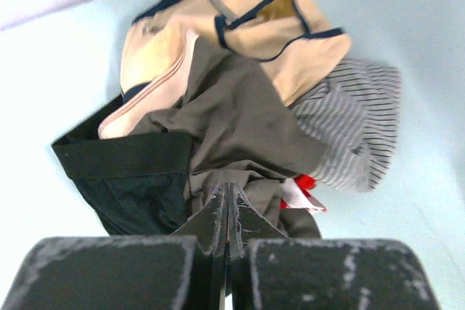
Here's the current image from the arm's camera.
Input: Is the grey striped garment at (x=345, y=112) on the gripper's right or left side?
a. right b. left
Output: a.
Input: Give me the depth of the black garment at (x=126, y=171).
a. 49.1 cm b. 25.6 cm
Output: b.
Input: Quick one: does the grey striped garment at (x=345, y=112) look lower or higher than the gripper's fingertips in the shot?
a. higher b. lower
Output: a.
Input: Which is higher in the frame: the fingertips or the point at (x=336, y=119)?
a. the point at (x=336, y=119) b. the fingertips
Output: a.
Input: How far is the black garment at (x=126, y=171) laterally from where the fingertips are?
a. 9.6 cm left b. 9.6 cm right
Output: a.
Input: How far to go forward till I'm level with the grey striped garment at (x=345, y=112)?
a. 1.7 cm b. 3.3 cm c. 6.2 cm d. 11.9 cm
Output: d.
